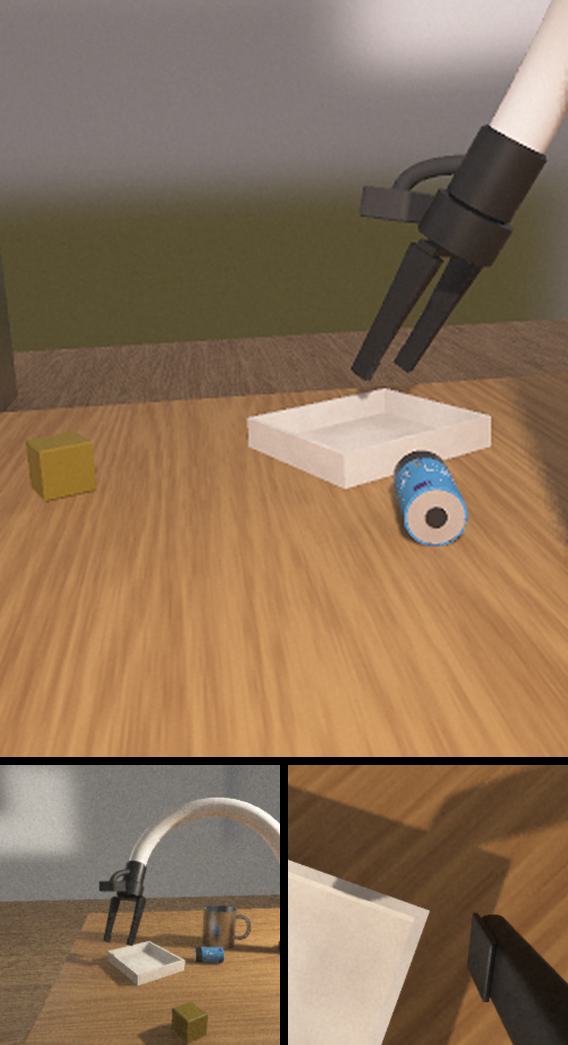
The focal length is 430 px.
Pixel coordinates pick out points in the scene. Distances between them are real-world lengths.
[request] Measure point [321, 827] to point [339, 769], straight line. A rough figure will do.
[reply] About 24 millimetres, straight-line.
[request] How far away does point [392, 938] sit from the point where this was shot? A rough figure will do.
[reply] I'd say 152 millimetres.
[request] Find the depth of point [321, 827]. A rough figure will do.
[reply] 159 millimetres from the camera.
